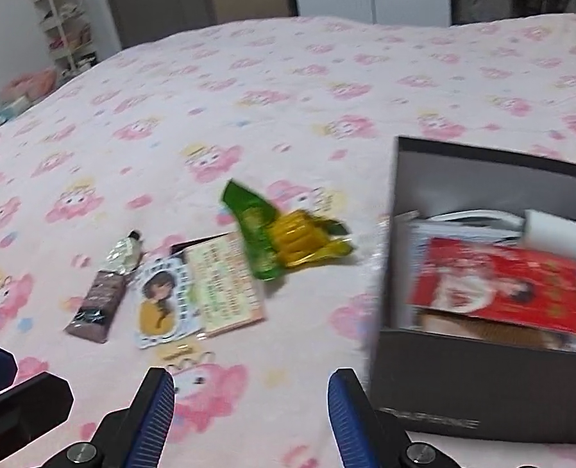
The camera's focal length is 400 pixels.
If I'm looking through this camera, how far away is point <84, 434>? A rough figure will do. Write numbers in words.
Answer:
twenty-six centimetres
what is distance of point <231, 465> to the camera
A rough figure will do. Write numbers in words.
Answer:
twenty-four centimetres
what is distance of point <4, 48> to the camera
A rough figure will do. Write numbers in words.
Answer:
one hundred seventy-seven centimetres
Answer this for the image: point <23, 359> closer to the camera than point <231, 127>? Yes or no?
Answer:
yes
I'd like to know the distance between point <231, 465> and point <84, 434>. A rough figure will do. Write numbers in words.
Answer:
thirteen centimetres
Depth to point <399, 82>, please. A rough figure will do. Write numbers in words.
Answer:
seventy-four centimetres
